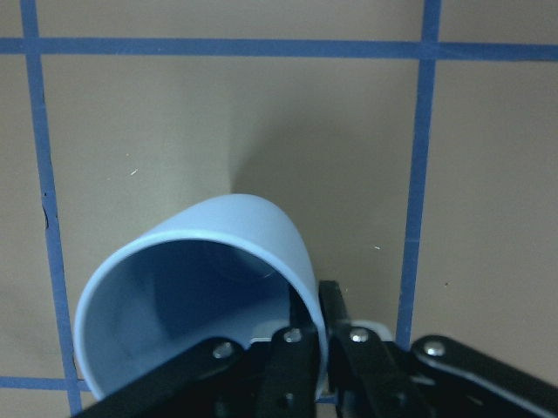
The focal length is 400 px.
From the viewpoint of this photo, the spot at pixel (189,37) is 23.7 centimeters away.
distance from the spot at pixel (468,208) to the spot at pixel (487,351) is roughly 9.7 centimeters
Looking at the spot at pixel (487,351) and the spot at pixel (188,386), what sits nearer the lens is the spot at pixel (188,386).
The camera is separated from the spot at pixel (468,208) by 24.5 centimeters.
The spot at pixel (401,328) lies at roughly 26.4 centimeters from the camera.
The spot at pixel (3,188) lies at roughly 25.4 centimeters from the camera.
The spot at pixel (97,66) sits 24.2 centimeters from the camera.
